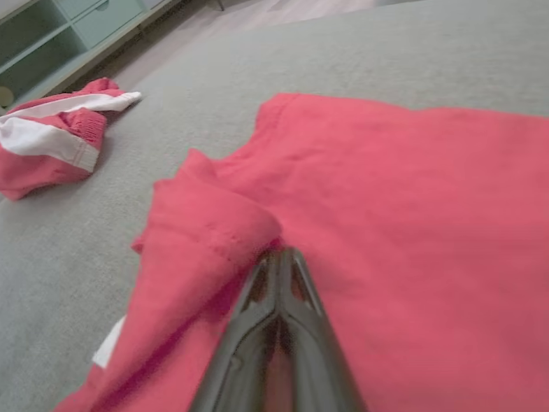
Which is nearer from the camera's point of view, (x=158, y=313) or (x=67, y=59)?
(x=158, y=313)

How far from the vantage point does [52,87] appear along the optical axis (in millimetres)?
1796

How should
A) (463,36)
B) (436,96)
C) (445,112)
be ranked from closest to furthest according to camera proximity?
(445,112)
(436,96)
(463,36)

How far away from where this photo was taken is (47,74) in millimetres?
1846

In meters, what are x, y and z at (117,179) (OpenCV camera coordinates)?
(-0.122, -0.020, 0.268)

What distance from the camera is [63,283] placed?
212 millimetres

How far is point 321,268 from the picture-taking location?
9.9cm

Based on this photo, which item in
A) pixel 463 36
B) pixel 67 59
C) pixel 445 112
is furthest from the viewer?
pixel 67 59

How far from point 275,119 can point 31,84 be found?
6.999 feet

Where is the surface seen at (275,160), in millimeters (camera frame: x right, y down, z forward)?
(0, -17, 129)

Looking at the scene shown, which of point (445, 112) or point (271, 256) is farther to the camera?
point (445, 112)

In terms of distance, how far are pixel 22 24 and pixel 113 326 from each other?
2157 millimetres

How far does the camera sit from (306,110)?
0.505 ft

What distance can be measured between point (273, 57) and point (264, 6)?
5.790 feet

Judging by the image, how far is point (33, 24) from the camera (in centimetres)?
175.5

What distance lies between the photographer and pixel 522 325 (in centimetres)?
7.0

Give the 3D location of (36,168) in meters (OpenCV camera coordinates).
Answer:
(-0.191, -0.030, 0.275)

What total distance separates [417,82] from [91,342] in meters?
0.224

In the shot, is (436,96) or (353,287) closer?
(353,287)

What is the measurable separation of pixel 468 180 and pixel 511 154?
1.6 centimetres

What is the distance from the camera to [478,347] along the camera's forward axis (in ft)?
0.240

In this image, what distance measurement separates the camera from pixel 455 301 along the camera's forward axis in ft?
0.259

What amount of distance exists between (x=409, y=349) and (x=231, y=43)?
0.405 meters
